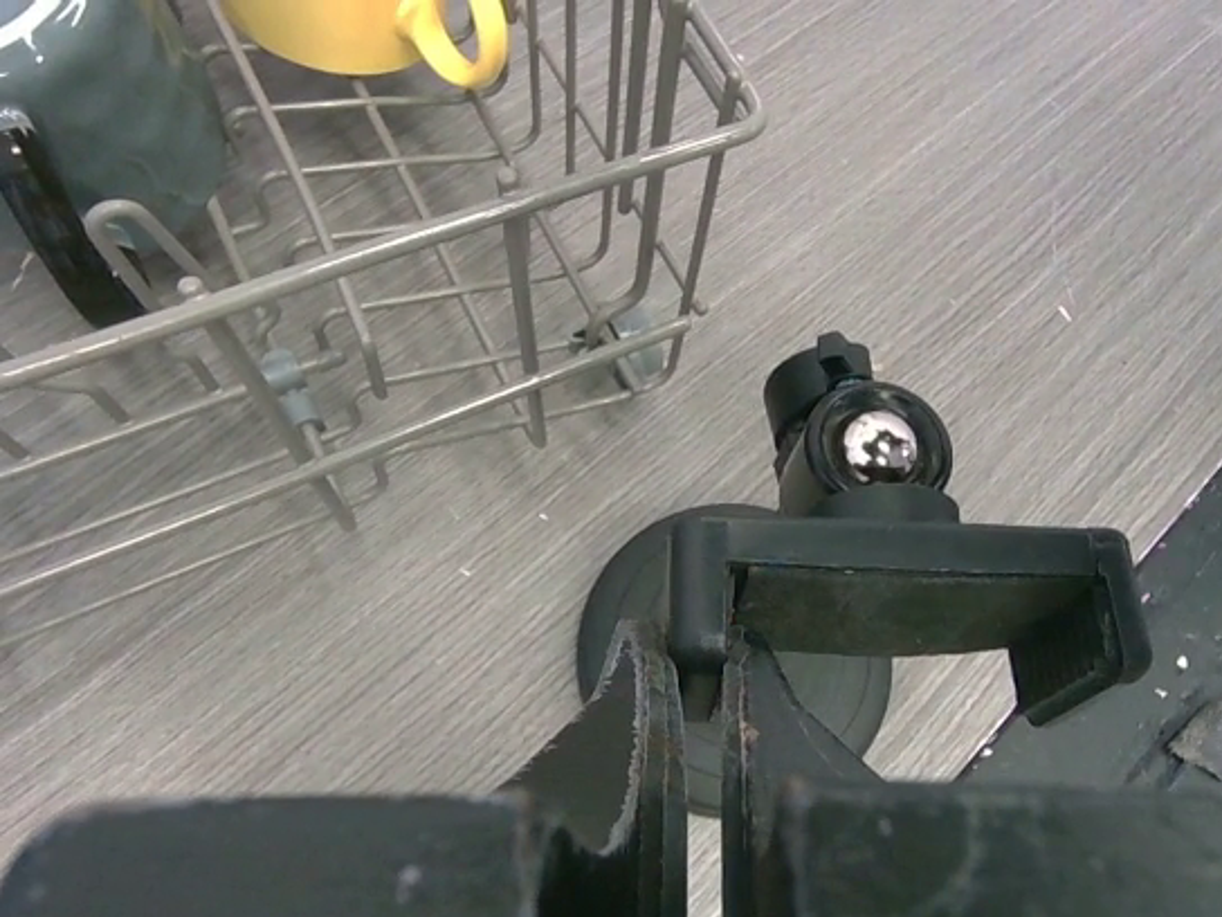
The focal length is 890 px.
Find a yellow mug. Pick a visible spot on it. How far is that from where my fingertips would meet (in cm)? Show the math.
Where the fingertips would meet: at (700, 652), depth ≈ 14.9 cm
Yellow mug: at (326, 34), depth ≈ 30.0 cm
Forward = object depth - fingertip depth = 30.0 - 14.9 = 15.1 cm
Right of the fingertips ≈ -13.2 cm
Down from the fingertips ≈ -19.3 cm
Total distance = sqrt(forward^2 + right^2 + down^2) = sqrt(15.1^2 + (-13.2)^2 + (-19.3)^2) = 27.8 cm
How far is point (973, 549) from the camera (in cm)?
13.5
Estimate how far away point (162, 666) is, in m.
0.286
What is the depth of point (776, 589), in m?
0.135
